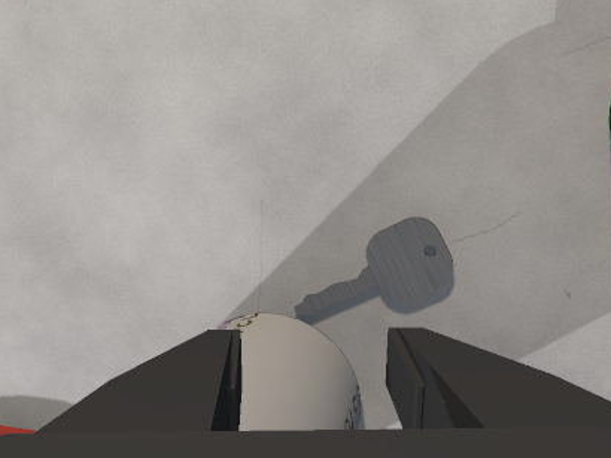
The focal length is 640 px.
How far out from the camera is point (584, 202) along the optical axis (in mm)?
199

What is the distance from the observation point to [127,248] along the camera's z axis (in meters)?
0.24

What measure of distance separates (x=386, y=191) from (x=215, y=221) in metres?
0.06

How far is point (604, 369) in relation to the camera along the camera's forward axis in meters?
0.21

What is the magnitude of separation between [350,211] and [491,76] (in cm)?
5.9

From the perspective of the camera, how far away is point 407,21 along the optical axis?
0.654 ft

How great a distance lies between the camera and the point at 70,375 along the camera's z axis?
0.851ft

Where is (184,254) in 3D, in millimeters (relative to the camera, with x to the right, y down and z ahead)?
(-46, 10, 234)

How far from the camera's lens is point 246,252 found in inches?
8.99

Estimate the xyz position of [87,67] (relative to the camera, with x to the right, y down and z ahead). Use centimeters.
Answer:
(-7.8, -5.7, 22.6)

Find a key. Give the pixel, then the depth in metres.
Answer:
[394, 266], 0.214 metres

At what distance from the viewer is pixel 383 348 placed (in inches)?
8.84

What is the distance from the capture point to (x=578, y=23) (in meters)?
0.19
